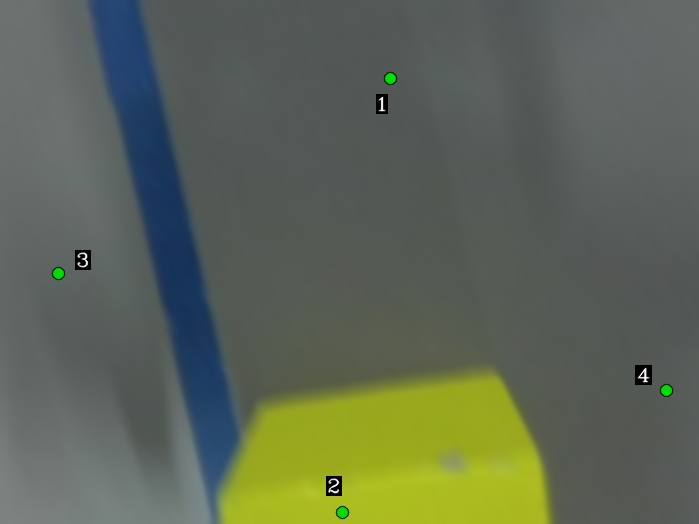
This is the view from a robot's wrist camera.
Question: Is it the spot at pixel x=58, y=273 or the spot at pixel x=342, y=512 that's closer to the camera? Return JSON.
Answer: {"estimate": "spot at pixel x=342, y=512"}

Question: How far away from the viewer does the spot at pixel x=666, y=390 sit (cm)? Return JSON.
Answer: {"estimate_cm": 18.0}

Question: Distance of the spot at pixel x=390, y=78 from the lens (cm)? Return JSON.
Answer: {"estimate_cm": 17.4}

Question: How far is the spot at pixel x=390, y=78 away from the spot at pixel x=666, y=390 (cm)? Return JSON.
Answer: {"estimate_cm": 8.7}

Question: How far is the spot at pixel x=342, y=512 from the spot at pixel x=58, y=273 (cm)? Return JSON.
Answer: {"estimate_cm": 8.6}

